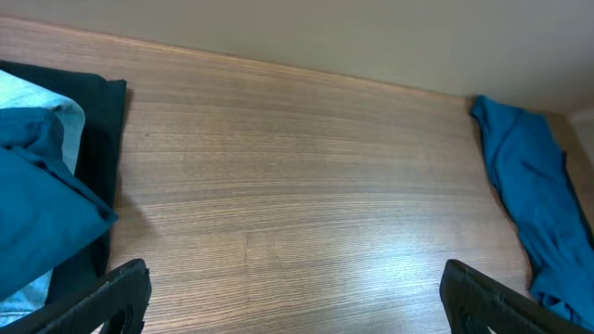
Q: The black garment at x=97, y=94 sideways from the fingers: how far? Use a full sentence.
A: The sideways correction needed to align the end effector with the black garment at x=97, y=94 is 9.5 inches to the left.
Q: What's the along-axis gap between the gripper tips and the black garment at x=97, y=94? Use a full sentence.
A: Ignoring sideways offset, the black garment at x=97, y=94 is ahead of the fingertips along the approach axis by 11.4 inches.
